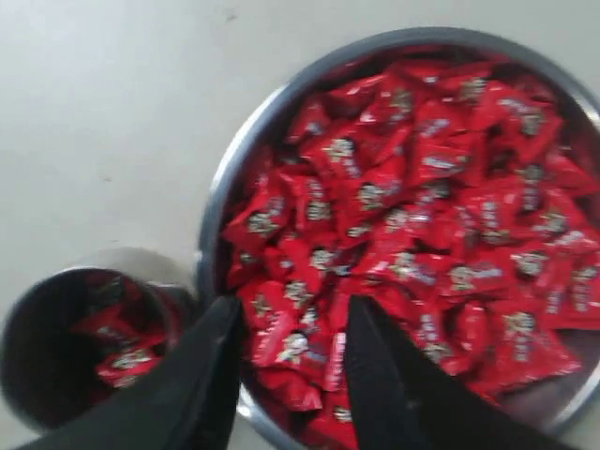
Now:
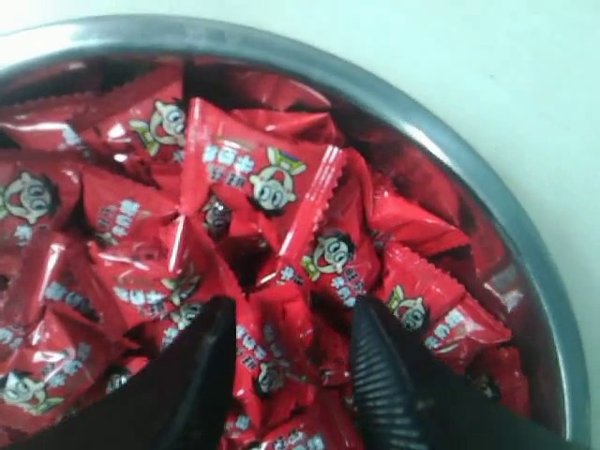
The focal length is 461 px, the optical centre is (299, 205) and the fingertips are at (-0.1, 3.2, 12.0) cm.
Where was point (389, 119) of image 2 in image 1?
[582, 105]
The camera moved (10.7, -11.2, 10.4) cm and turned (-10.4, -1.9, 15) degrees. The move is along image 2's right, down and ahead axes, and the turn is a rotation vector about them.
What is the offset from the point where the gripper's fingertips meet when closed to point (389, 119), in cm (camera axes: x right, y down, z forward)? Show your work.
Same point in image 1: (582, 105)
Lens distortion: small
Without the rotation = (582, 105) rotated by (10.4, 1.9, -15) degrees = (575, -71)
Disparity in y = -71 − 119 = -190 px
Pixels from centre = -71 − 205 = -276 px
Depth = (focal length × move down − pixels from centre × move ahead) ÷ disparity = (461 × (-11.2) − (-276) × 10.4) ÷ (-190) = (-5163.2 − (-2870.4)) ÷ (-190) = -2292.8 ÷ (-190) = 12.1 cm
Right of the camera = (x − centre x) × depth ÷ focal length = (389 − 299) × 12.1 ÷ 461 = 2.4 cm
Down from the camera = (y − centre y) × depth ÷ focal length = (119 − 205) × 12.1 ÷ 461 = -2.3 cm
Offset = (right, down, depth) − fingertips = (2.4, -2.3, 12.1) − (-0.1, 3.2, 12.0) = (2.5, -5.5, 0.1) cm
Would closing now pinch that exact spot? no
